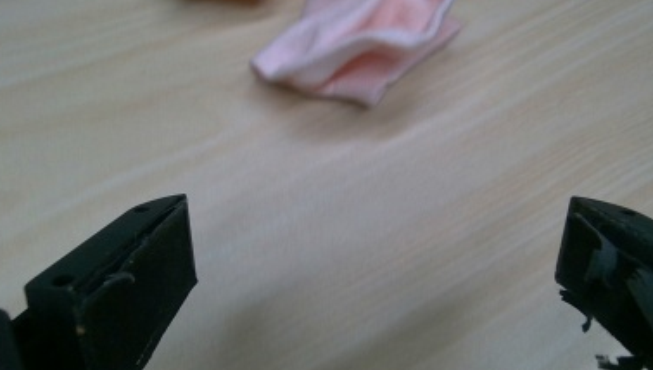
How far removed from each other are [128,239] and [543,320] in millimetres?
121

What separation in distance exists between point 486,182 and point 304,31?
9.2 cm

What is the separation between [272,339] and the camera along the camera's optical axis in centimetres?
11.5

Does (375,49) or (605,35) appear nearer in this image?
(375,49)

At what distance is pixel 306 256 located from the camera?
0.126 metres

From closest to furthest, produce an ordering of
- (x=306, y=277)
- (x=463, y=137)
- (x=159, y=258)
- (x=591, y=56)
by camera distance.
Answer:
(x=159, y=258)
(x=306, y=277)
(x=463, y=137)
(x=591, y=56)

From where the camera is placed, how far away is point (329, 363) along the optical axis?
11.2 centimetres

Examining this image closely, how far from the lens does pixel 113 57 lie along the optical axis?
0.166 meters

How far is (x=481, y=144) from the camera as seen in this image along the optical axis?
0.483ft

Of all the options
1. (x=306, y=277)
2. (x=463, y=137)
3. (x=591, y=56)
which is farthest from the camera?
(x=591, y=56)

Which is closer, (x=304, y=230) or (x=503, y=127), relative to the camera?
(x=304, y=230)

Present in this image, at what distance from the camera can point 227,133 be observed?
14.8 centimetres

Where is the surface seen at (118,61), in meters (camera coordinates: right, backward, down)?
(-0.090, -0.165, -0.053)

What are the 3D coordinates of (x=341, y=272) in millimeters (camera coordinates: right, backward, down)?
(5, -124, 29)

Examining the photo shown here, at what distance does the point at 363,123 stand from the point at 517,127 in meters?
0.064

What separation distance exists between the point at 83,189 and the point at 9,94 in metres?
0.059

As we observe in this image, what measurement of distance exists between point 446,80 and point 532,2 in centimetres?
7.5

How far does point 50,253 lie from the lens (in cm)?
12.7

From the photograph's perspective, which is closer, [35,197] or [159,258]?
[159,258]

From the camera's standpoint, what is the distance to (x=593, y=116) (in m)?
0.154

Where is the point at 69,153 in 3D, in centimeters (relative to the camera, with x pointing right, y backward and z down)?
(-9.6, -14.4, -1.2)

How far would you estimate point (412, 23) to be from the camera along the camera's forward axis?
149 mm

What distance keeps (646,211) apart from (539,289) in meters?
0.056
